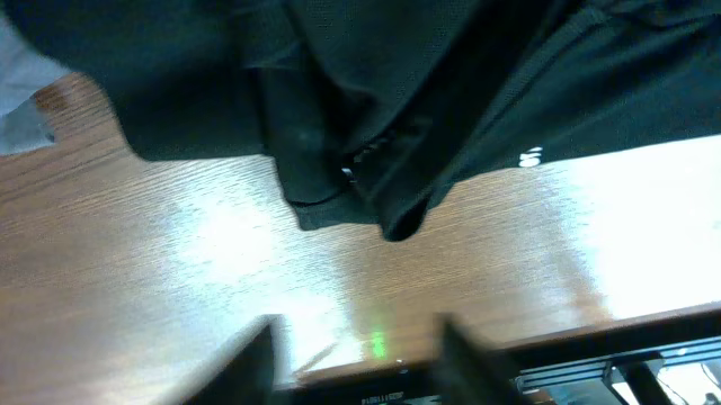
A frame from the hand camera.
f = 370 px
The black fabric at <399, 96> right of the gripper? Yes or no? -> yes
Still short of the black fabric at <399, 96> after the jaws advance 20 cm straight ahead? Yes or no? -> no
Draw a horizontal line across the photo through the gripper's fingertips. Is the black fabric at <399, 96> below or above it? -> above
